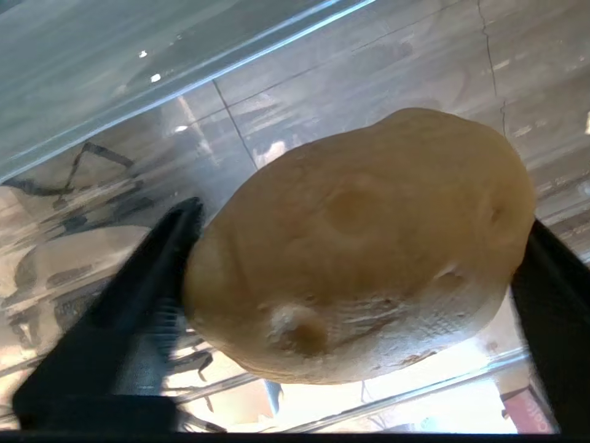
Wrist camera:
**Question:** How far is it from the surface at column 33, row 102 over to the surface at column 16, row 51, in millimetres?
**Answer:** 25

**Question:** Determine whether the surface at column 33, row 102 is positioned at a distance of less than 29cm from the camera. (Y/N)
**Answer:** Y

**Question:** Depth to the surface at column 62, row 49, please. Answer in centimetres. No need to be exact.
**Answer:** 20

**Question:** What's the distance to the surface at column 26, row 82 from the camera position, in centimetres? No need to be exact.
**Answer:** 21

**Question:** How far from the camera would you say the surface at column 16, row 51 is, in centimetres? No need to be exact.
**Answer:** 20

